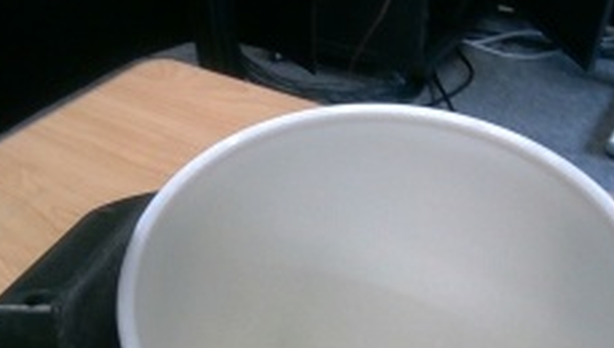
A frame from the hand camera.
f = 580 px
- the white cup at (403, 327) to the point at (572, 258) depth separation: 1.5 inches
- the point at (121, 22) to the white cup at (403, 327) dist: 49.2 inches
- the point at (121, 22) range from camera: 49.3 inches
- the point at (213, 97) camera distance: 19.3 inches
